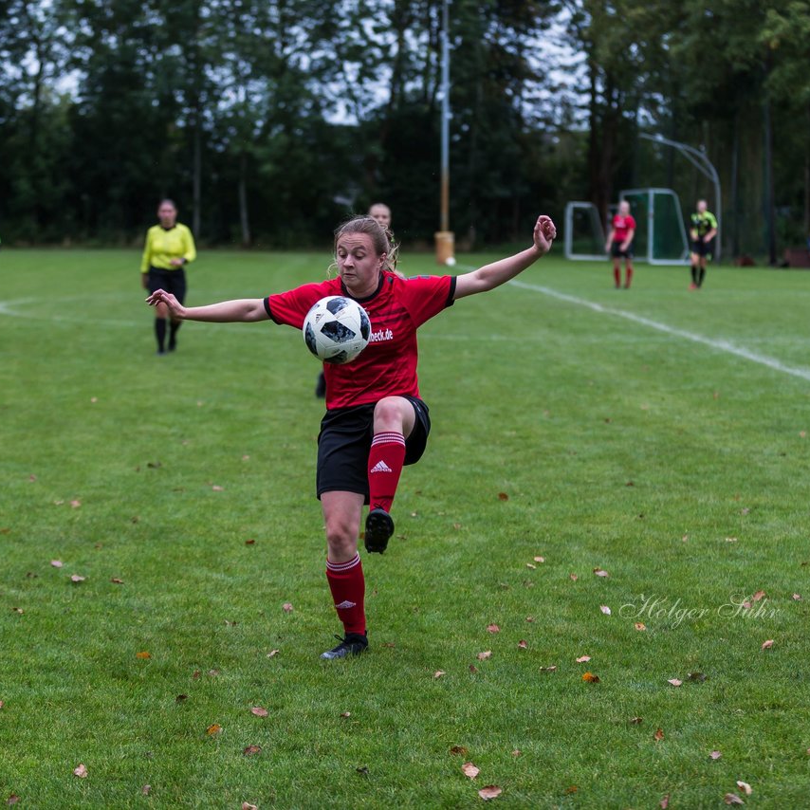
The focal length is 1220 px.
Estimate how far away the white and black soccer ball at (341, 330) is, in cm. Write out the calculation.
Endpoints: (302, 330), (371, 330)
Physical size ≈ 30.9 cm
Apparent size = 371 - 302 = 69 px
Depth = focal length × physical size / apparent size = 1220 × 30.9 / 69 = 546.3 cm
